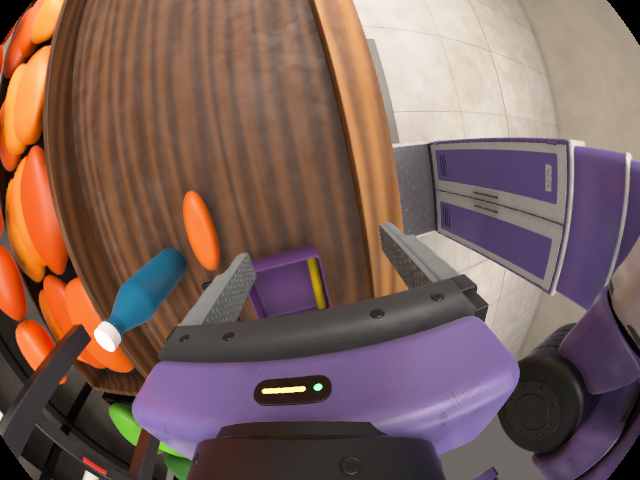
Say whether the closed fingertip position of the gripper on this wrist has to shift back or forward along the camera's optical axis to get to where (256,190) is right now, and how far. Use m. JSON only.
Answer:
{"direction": "forward", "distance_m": 0.140}

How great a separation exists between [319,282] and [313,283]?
0.40 inches

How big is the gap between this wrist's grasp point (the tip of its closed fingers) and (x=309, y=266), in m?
0.18

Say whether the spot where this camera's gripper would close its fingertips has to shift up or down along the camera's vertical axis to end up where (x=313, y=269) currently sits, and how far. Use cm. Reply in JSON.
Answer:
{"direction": "down", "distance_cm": 3.7}

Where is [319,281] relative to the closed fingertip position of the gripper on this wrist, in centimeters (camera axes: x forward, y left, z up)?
(18.4, -0.3, -5.9)

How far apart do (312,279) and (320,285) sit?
0.059 feet

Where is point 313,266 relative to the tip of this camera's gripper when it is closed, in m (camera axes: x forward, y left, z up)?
(0.172, 0.006, -0.032)

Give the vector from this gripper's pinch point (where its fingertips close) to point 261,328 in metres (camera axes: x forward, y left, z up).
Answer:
(-0.115, 0.016, -0.020)

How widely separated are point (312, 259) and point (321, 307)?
95mm

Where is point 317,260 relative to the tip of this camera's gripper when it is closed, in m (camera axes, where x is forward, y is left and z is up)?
(0.172, 0.000, -0.023)

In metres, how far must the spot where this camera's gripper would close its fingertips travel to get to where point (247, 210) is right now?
0.19

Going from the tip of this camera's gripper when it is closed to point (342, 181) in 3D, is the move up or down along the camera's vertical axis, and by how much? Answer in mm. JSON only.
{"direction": "up", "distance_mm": 101}

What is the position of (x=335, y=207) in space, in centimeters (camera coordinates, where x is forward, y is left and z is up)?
(35.4, -2.4, 5.1)

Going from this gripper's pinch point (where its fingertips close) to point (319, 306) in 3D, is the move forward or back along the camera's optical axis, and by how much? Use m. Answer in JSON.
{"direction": "forward", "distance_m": 0.200}

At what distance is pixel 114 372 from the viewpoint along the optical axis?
0.38 metres

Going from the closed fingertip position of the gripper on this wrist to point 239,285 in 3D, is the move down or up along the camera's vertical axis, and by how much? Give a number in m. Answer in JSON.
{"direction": "down", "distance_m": 0.023}

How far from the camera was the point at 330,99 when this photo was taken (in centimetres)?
29.9

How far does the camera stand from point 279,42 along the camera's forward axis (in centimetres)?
25.4

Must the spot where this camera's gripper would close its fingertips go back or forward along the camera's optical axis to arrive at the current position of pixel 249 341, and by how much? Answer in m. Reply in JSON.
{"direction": "back", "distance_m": 0.121}

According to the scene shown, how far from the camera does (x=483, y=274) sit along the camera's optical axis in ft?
5.33
